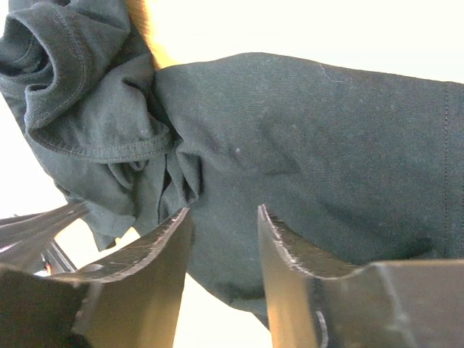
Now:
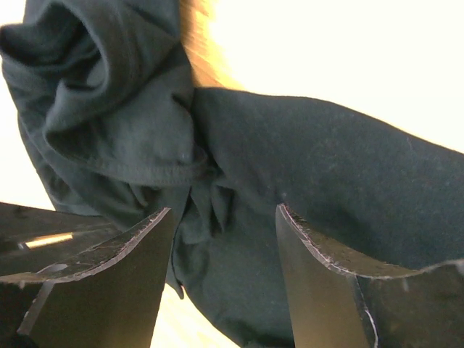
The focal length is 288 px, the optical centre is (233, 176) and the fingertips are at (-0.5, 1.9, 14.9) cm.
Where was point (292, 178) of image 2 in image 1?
[240, 132]
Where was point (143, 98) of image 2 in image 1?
[102, 87]
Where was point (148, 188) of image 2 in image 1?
[128, 170]
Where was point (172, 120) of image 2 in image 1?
[126, 101]
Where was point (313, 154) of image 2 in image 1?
[250, 104]
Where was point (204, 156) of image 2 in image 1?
[163, 128]
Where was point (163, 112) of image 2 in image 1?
[117, 96]
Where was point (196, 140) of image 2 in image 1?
[156, 115]
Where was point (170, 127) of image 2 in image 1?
[126, 107]
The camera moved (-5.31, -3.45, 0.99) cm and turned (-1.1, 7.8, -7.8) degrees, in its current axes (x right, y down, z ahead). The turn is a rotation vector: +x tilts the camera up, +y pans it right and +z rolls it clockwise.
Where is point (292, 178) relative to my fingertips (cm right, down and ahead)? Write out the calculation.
Same point in image 1: (240, 132)
Lens distortion: small
With the camera's turn undone = (240, 132) rotated by (1.1, -7.8, 7.8) degrees = (207, 125)
Shift in x = 207 - 292 = -85 px
Pixels from centre = 207 - 233 = -26 px
Depth = (focal length * move right - pixels from centre * move ahead) / shift = (288 * (-5.31) - (-26) * 0.99) / (-85) = (-1529.28 - (-25.74)) / (-85) = -1503.54 / (-85) = 17.7 cm
Right of the camera = (x - centre x) * depth / focal length = (292 - 233) * 17.7 / 288 = 3.6 cm
Down from the camera = (y - centre y) * depth / focal length = (178 - 176) * 17.7 / 288 = 0.1 cm
From the fingertips = (right, down, depth) - fingertips = (3.6, 0.1, 17.7) - (-0.5, 1.9, 14.9) = (4.1, -1.8, 2.8) cm
Between the fingers? no
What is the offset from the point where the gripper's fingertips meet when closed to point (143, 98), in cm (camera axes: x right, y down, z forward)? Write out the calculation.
Same point in image 1: (102, 87)
Lens distortion: small
With the camera's turn undone = (102, 87) rotated by (1.1, -7.8, 7.8) degrees = (65, 53)
Shift in x = 65 - 143 = -78 px
Pixels from centre = 65 - 233 = -168 px
Depth = (focal length * move right - pixels from centre * move ahead) / shift = (288 * (-5.31) - (-168) * 0.99) / (-78) = (-1529.28 - (-166.32)) / (-78) = -1362.96 / (-78) = 17.5 cm
Right of the camera = (x - centre x) * depth / focal length = (143 - 233) * 17.5 / 288 = -5.5 cm
Down from the camera = (y - centre y) * depth / focal length = (98 - 176) * 17.5 / 288 = -4.7 cm
From the fingertips = (right, down, depth) - fingertips = (-5.5, -4.7, 17.5) - (-0.5, 1.9, 14.9) = (-5.0, -6.6, 2.6) cm
Between the fingers? no
